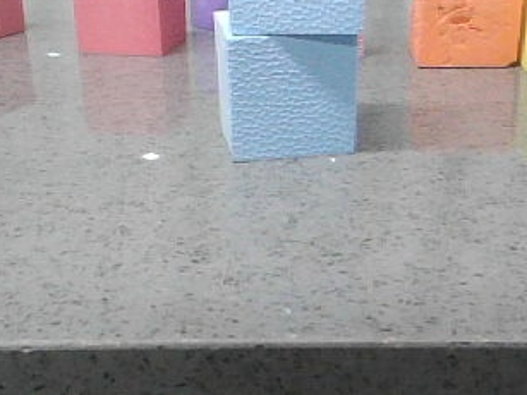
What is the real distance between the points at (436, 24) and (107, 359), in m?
0.355
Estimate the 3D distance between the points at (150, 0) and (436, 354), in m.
0.391
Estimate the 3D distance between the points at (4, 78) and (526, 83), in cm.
38.5
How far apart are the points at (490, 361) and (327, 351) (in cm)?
5.0
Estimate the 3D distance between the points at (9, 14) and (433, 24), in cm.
32.3
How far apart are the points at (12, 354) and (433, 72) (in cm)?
36.4
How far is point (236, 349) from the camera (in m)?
0.256
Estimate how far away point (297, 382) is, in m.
0.260
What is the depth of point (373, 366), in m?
0.257
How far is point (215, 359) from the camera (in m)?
0.257
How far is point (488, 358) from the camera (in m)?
0.256
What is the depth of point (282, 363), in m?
0.258
